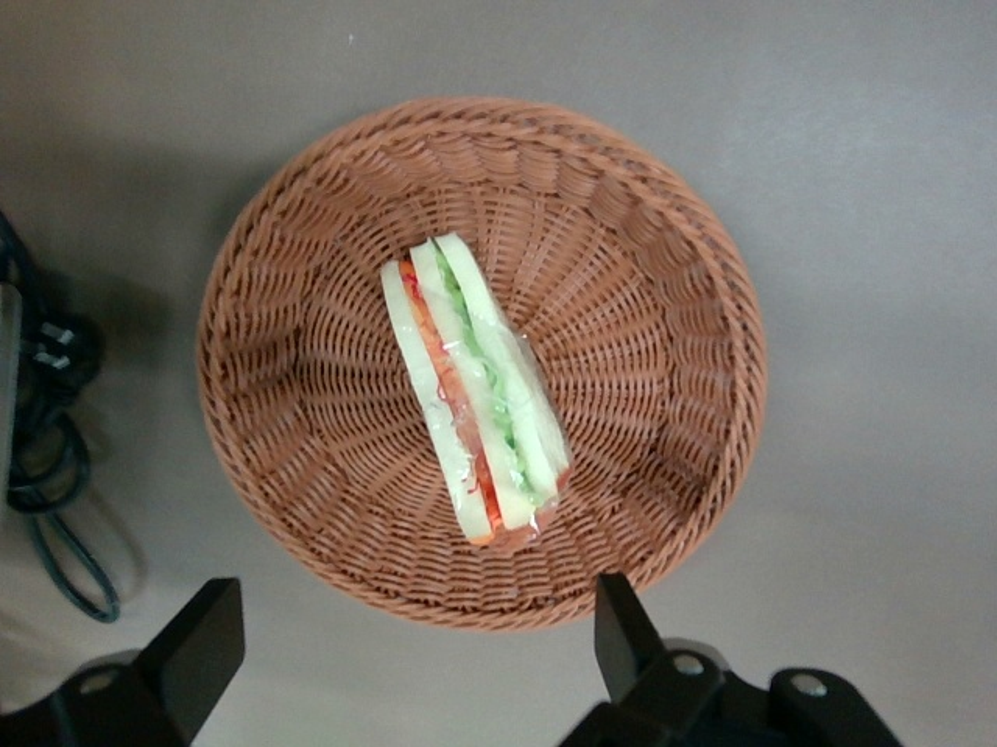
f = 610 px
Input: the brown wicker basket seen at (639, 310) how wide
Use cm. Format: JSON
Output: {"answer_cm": 28.6}
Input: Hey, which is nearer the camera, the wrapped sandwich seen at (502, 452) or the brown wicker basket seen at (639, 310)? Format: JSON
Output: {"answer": "wrapped sandwich"}
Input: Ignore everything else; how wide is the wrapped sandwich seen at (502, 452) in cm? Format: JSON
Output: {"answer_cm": 5.6}
